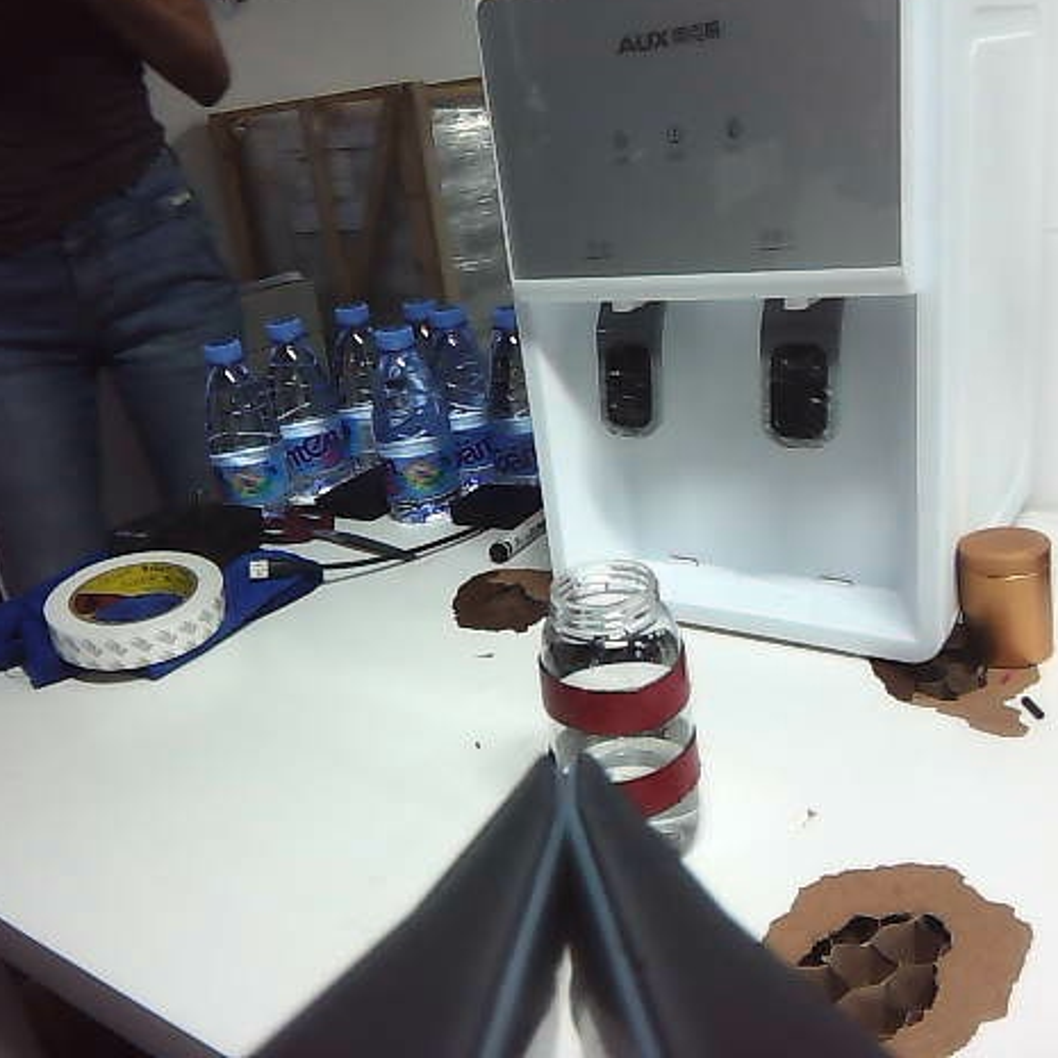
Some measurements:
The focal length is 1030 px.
Should a rope on the blue cloth at <10, 635> be pulled leftwards to centre it in the frame?
=> no
From the middle of the image, which direction, right or left, should a sideways sweep go so that it meets the bottle at <301, 397> on its way to the border?
=> left
If the camera were focused on the white tape roll, would switching to the bottle at <301, 397> mean focusing nearer?
=> no
If they were exactly equal in size, which would fill less of the frame: the bottle at <301, 397> or the white tape roll?
=> the bottle
If the arm picks up the bottle at <301, 397> and sets it down on the white tape roll, is its sideways motion in the image rightward?
=> no
Would a gripper starting at the left edge of the image have less or more risk of hitting the blue cloth at <10, 635> than one at the right edge?
=> more
